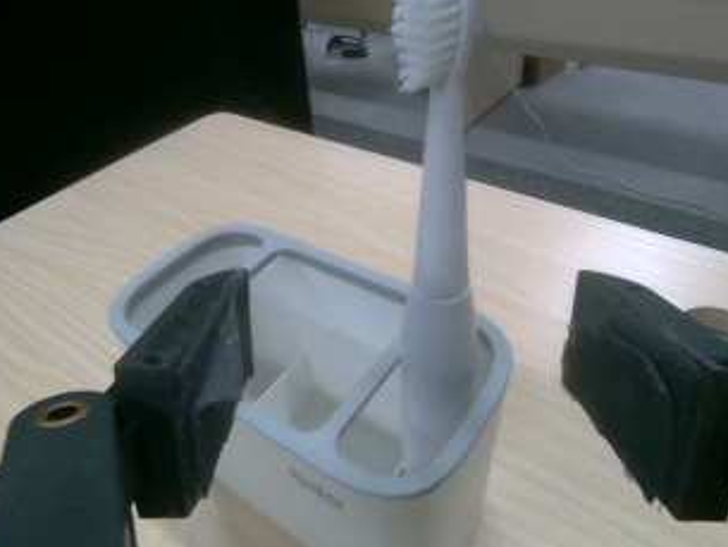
Prompt: Based on this photo, what's the distance between the white toothbrush near x=440, y=197 and the white compartment holder near x=335, y=507? No need to be exact.
Response: Around 10 cm

Prompt: Which object, the white toothbrush near x=440, y=197 or the surface at x=466, y=435, has more distance to the camera?
Response: The surface at x=466, y=435

Prompt: Tell me the distance from the viewpoint to the white compartment holder near x=335, y=507. No need to be exact.
Response: Around 16 cm

Prompt: Range to the surface at x=220, y=75? No need to be exact.
Response: Around 122 cm

Prompt: Tell me which of the surface at x=514, y=139 and the surface at x=158, y=170 is more distant from the lens.
Response: The surface at x=514, y=139

Prompt: Report the depth value at the surface at x=359, y=498. No need to be exact.
Response: Around 15 cm

Prompt: How far is the surface at x=612, y=106 from me, looking through this camera? No need to be exact.
Response: Around 201 cm

Prompt: How far is the surface at x=321, y=369 from where the picture was taken? No need to be exact.
Response: Around 28 cm

